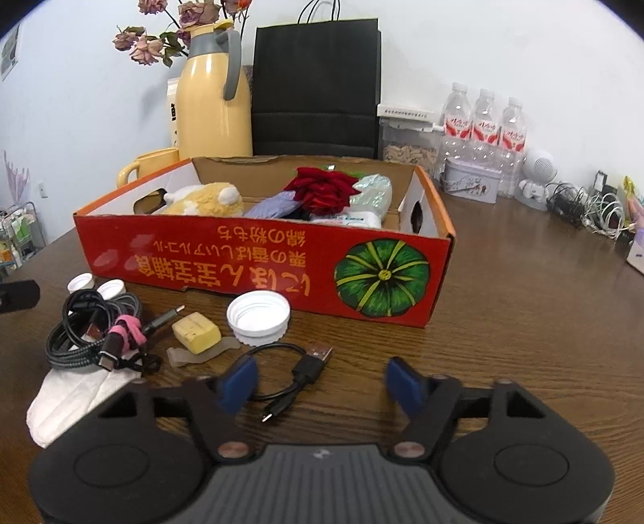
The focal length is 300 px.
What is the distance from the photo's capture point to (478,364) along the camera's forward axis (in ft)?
0.562

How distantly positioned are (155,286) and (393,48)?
62.7cm

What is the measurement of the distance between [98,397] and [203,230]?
0.125 metres

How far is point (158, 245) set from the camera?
0.655ft

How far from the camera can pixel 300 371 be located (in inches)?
6.20

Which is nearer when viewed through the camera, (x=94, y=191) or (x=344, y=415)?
(x=344, y=415)

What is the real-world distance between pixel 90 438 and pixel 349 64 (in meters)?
0.584

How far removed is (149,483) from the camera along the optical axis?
0.131ft

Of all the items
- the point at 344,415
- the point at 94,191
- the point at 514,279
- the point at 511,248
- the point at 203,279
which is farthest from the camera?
the point at 94,191

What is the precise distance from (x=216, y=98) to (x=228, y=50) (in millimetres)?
85

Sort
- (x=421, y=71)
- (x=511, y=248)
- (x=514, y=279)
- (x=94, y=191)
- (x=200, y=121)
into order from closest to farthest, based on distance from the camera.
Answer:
(x=514, y=279)
(x=511, y=248)
(x=200, y=121)
(x=421, y=71)
(x=94, y=191)

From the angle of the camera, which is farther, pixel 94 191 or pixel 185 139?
pixel 94 191

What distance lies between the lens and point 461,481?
0.142 ft

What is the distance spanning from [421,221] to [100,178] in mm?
1150

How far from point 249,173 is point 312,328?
280 mm

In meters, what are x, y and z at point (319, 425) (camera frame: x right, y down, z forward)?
(-0.002, 0.068, 0.140)

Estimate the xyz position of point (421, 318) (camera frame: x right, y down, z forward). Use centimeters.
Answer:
(6.6, 1.8, 19.3)

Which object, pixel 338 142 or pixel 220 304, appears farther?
pixel 338 142

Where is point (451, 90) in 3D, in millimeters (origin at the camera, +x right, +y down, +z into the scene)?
(270, -420, 482)

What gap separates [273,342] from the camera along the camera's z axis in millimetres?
184

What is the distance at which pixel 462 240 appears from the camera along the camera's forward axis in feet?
1.072

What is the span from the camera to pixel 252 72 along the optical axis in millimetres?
481

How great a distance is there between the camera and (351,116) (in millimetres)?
478
